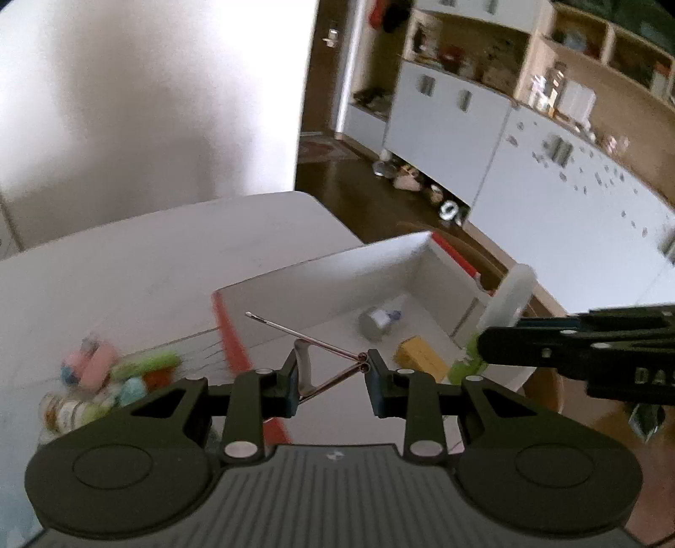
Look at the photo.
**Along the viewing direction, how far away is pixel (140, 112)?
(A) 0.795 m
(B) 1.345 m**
A

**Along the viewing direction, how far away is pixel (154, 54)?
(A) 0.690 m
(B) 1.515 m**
A

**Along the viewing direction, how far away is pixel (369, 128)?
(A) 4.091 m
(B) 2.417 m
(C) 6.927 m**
B

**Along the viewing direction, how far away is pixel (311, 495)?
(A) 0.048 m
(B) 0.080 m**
A

